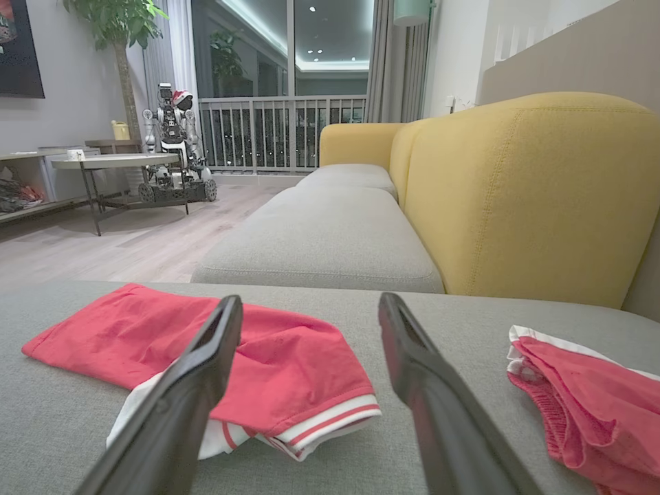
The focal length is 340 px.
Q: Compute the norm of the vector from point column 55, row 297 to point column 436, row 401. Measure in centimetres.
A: 62.4
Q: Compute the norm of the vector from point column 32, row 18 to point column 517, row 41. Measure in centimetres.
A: 334.2
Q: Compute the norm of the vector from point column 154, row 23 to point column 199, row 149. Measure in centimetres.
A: 153.3
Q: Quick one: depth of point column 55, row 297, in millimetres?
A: 495
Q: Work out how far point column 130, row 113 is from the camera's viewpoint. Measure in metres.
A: 3.186
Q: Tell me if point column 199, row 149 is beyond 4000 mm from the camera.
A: no
